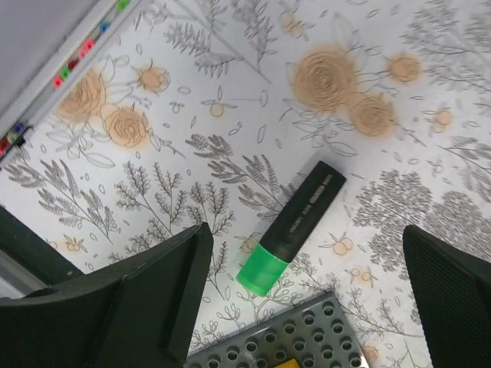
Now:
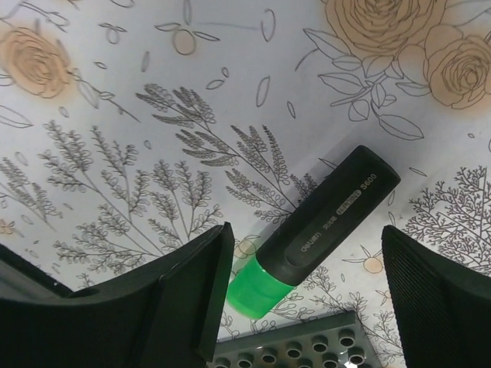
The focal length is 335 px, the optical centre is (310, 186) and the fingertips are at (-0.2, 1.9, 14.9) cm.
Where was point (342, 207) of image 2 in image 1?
[313, 198]
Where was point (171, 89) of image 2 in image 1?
[207, 136]
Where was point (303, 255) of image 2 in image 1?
[292, 235]
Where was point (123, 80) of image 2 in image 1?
[178, 133]
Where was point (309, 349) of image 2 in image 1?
[301, 324]
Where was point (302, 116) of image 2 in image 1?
[284, 147]
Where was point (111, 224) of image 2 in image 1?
[155, 234]
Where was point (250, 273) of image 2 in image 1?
[256, 256]
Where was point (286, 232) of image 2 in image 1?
[280, 219]
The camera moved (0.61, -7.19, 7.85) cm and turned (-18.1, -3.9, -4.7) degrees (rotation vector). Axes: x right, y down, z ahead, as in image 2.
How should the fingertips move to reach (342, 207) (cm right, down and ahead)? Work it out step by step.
Same point in image 1: (313, 198)
Lens distortion: small
Corrected for the turn = (313, 198) rotated by (18.1, 3.9, 4.7) degrees = (340, 91)
Disparity in y = 91 - 207 = -116 px
Pixels from centre = 91 - 186 = -95 px
Depth = (focal length * move down - pixels from centre * move ahead) / disparity = (335 * (-7.19) - (-95) * 7.85) / (-116) = (-2408.65 - (-745.75)) / (-116) = -1662.9 / (-116) = 14.3 cm
Right of the camera = (x - centre x) * depth / focal length = (342 - 310) * 14.3 / 335 = 1.4 cm
Down from the camera = (y - centre y) * depth / focal length = (207 - 186) * 14.3 / 335 = 0.9 cm
From the fingertips = (right, down, depth) - fingertips = (1.4, 0.9, 14.3) - (-0.2, 1.9, 14.9) = (1.6, -1.0, -0.6) cm
Would closing now pinch that exact spot? maybe
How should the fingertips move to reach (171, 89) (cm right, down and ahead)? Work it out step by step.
Same point in image 1: (207, 136)
Lens distortion: small
Corrected for the turn = (207, 136) rotated by (18.1, 3.9, 4.7) degrees = (231, 12)
Disparity in y = 12 - 89 = -77 px
Pixels from centre = 12 - 186 = -174 px
Depth = (focal length * move down - pixels from centre * move ahead) / disparity = (335 * (-7.19) - (-174) * 7.85) / (-77) = (-2408.65 - (-1365.9)) / (-77) = -1042.75 / (-77) = 13.5 cm
Right of the camera = (x - centre x) * depth / focal length = (171 - 310) * 13.5 / 335 = -5.6 cm
Down from the camera = (y - centre y) * depth / focal length = (89 - 186) * 13.5 / 335 = -3.9 cm
From the fingertips = (right, down, depth) - fingertips = (-5.6, -3.9, 13.5) - (-0.2, 1.9, 14.9) = (-5.4, -5.8, -1.4) cm
Would closing now pinch that exact spot? no
